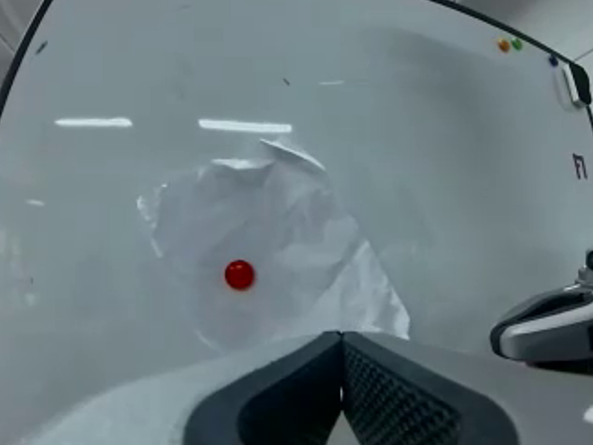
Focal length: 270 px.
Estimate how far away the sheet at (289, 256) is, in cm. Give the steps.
Actual span ≈ 20.9 cm
Edge pixels: (187, 311), (355, 221)
Span in the image = √((355 − 187)² + (311 − 221)²) = 191 px
Depth = focal length × actual span ÷ span in the image = 270 × 20.9 ÷ 191 = 29.5 cm
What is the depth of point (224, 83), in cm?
32.1
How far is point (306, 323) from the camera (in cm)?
27.8
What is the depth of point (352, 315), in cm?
27.9
